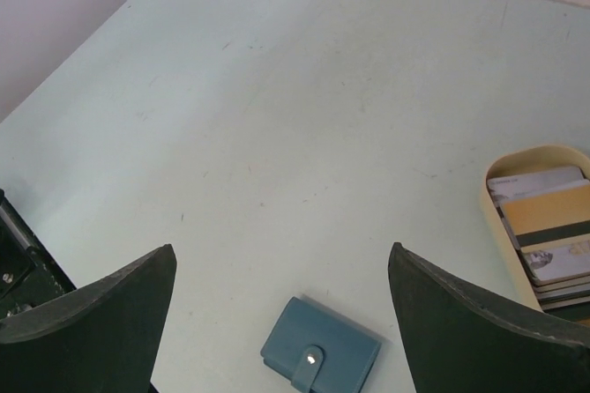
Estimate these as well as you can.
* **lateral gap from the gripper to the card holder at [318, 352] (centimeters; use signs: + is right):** +3.6
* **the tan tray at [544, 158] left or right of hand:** right
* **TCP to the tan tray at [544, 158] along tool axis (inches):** 8.1
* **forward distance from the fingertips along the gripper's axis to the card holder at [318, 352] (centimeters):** 4.8
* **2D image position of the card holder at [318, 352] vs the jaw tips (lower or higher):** lower
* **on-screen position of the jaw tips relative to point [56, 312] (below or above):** above
